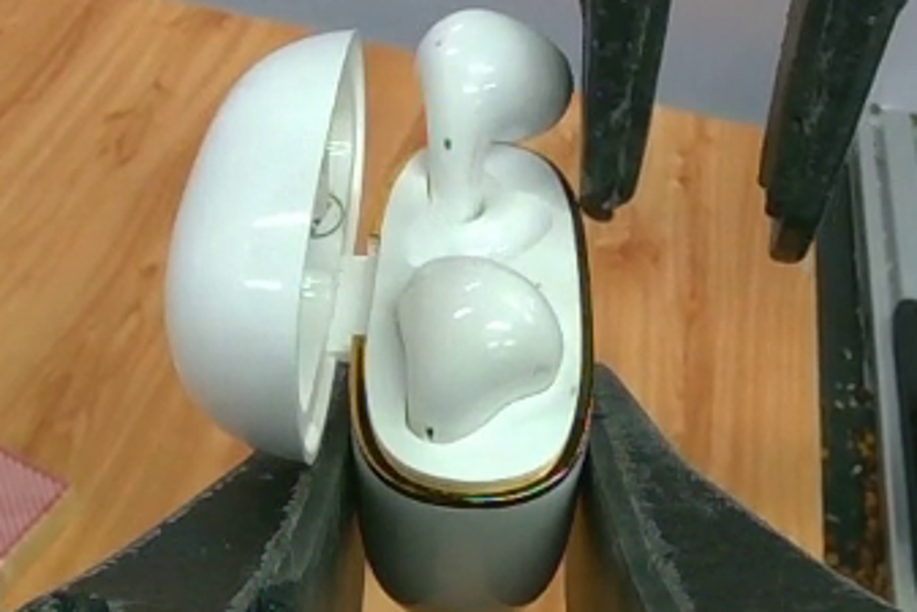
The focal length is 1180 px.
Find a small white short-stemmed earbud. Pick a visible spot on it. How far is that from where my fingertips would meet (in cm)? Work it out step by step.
Where the fingertips would meet: at (472, 382), depth ≈ 14.9 cm
Small white short-stemmed earbud: at (482, 341), depth ≈ 10.6 cm
Forward = object depth − fingertip depth = 10.6 − 14.9 = -4.3 cm
Right of the fingertips ≈ 0.1 cm
Down from the fingertips ≈ -0.9 cm
Total distance = √(forward² + right² + down²) = √((-4.3)² + 0.1² + (-0.9)²) = 4.4 cm
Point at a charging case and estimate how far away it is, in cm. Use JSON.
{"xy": [281, 300], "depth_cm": 9.9}
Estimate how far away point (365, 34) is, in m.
0.895
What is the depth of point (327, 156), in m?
0.113
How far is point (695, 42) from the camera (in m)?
0.850
